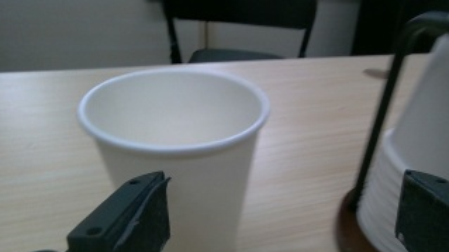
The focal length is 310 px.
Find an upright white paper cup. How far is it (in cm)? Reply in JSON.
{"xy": [176, 162], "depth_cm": 10.3}
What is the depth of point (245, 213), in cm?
20.3
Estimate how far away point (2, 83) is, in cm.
33.6
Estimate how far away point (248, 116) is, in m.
0.147
